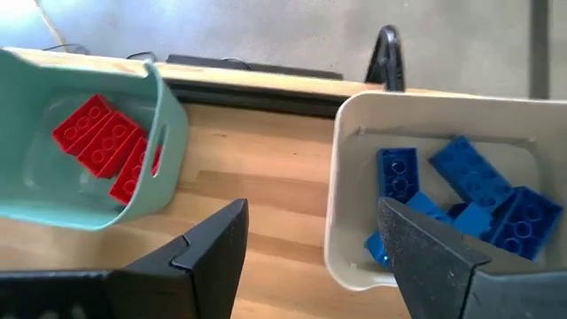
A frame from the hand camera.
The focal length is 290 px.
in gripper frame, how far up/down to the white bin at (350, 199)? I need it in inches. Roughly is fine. Go 3 in down.
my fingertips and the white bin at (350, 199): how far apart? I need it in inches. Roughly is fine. Something like 7 in.
